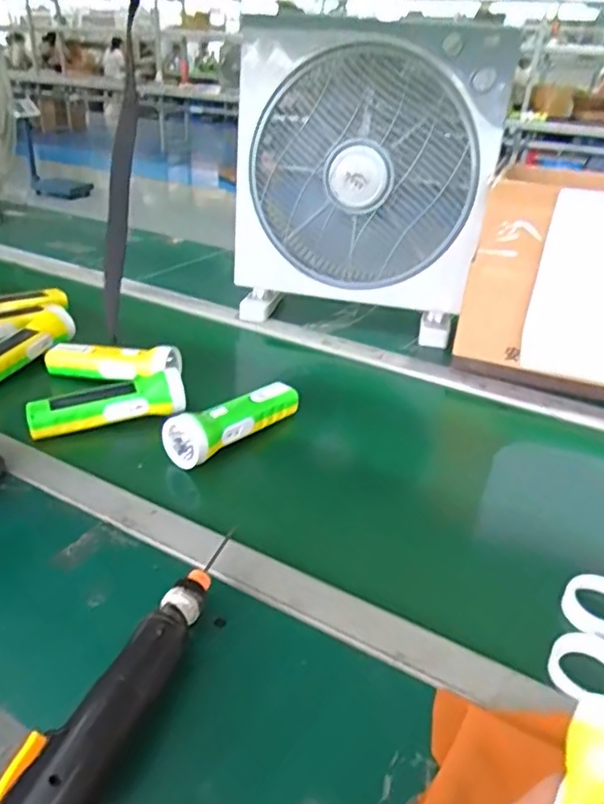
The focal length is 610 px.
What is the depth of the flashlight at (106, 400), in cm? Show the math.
Endpoints: (27, 426), (184, 389)
Physical size: about 18.3 cm
Size in pixels = sqrt((184 - 27)^2 + (426 - 389)^2) = 161 px
Depth = focal length * physical size / size in pixels = 610 * 18.3 / 161 = 69.3 cm
